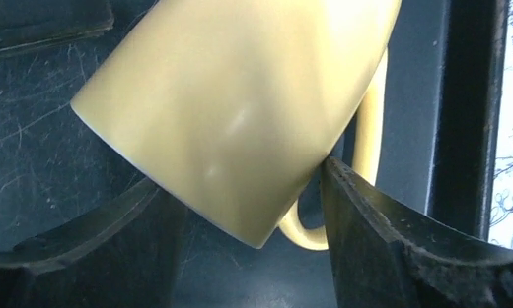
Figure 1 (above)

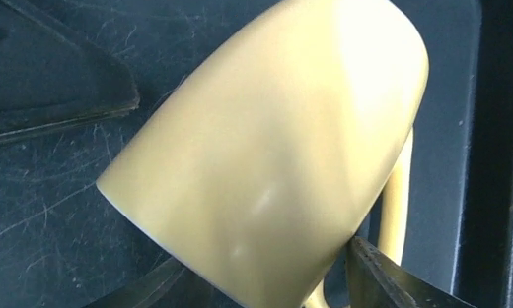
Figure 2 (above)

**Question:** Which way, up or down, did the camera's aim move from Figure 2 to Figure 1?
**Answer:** Down.

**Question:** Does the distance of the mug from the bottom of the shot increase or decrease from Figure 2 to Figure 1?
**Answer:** Increase.

